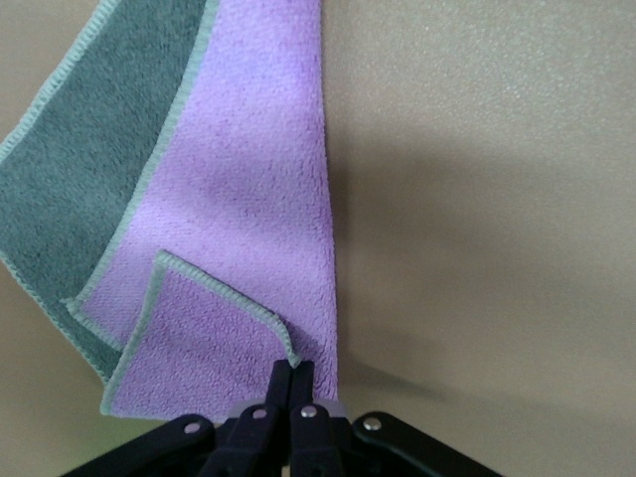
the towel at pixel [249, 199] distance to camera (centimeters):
16
